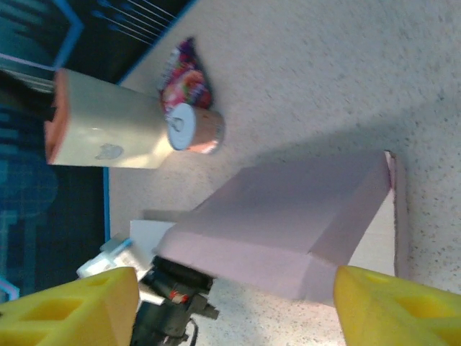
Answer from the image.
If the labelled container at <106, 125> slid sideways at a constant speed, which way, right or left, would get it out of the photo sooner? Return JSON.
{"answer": "left"}

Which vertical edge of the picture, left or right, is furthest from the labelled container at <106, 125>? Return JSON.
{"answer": "right"}

